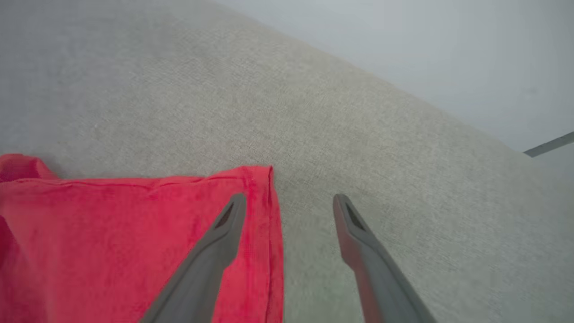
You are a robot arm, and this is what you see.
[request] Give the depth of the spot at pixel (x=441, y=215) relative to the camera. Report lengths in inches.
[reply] The depth is 7.6in.
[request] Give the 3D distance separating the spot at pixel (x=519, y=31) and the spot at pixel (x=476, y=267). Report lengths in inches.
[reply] My estimate is 12.2in.
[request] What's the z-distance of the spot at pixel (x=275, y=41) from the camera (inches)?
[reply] That's 10.0in.
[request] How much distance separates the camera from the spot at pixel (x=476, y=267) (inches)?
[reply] It's roughly 7.1in from the lens.
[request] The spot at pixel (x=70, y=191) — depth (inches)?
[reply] Close to 6.9in.
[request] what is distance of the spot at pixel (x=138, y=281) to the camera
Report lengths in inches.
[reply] 6.2in, roughly.
